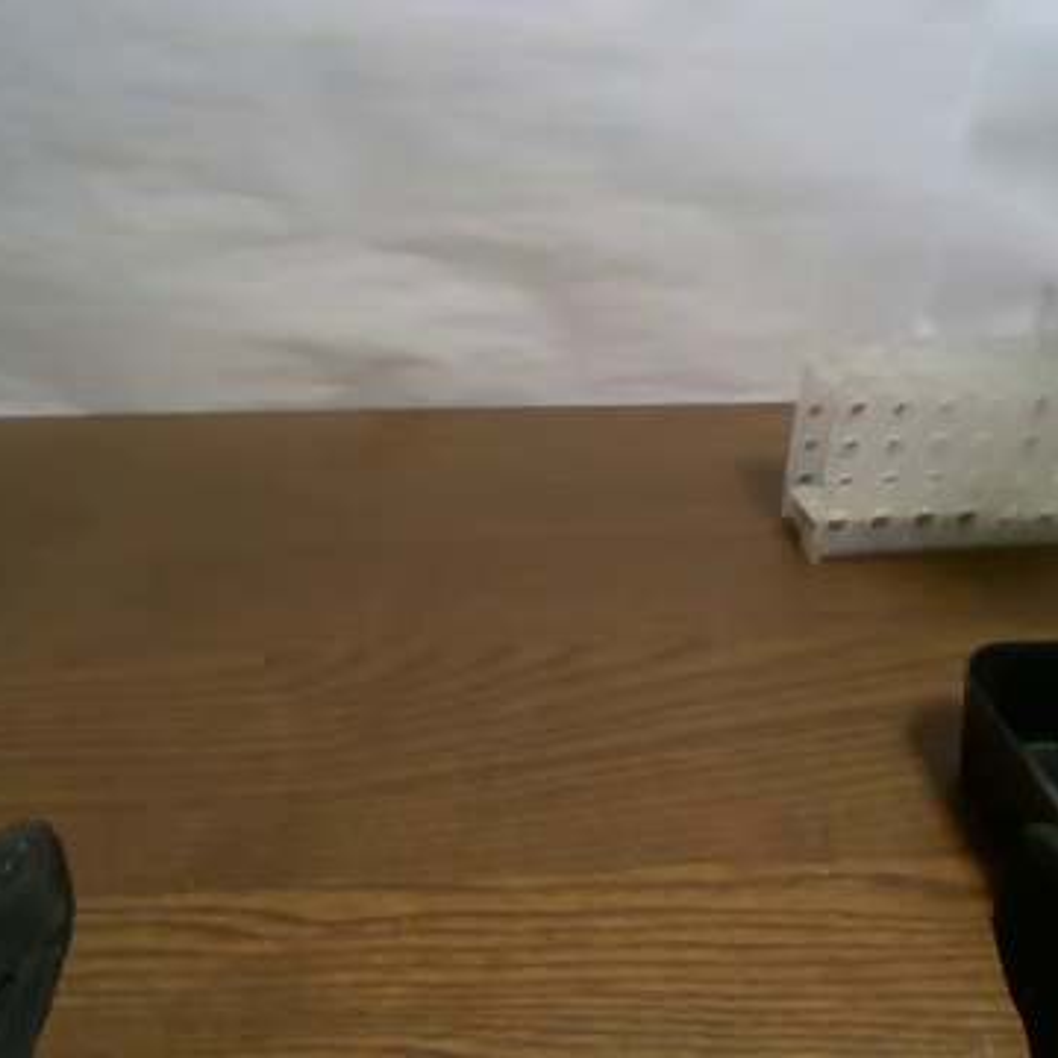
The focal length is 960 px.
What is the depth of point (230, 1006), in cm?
26.9
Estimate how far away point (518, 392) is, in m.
0.631
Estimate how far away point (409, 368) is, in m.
0.618
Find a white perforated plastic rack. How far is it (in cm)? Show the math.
Location: (980, 442)
Endpoints: (991, 339), (1002, 545)
Apparent span = sqrt((1002 - 991)^2 + (545 - 339)^2) = 206 px
Real span: about 10.2 cm
Distance = focal length * real span / apparent span = 960 * 10.2 / 206 = 47.5 cm
